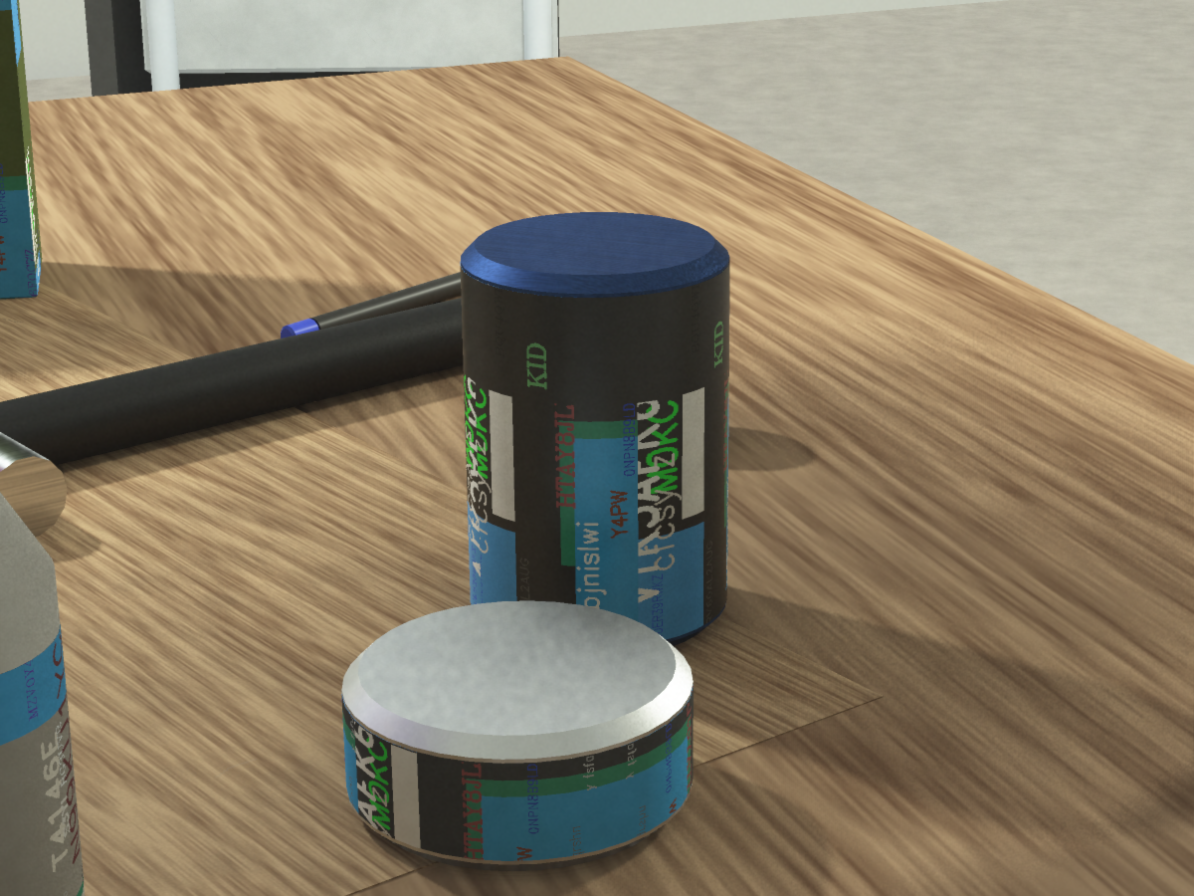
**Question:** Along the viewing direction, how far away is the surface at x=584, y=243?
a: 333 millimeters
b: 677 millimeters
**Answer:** b

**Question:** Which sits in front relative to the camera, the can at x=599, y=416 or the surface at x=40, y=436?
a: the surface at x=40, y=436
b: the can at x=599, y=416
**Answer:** b

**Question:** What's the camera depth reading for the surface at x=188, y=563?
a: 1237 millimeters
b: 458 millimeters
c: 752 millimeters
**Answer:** c

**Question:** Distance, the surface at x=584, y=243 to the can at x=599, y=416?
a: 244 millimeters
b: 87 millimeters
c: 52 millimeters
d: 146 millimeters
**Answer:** c

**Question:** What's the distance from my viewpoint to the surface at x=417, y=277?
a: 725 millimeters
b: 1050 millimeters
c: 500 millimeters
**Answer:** b

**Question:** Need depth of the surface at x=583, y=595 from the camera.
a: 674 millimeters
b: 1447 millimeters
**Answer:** a

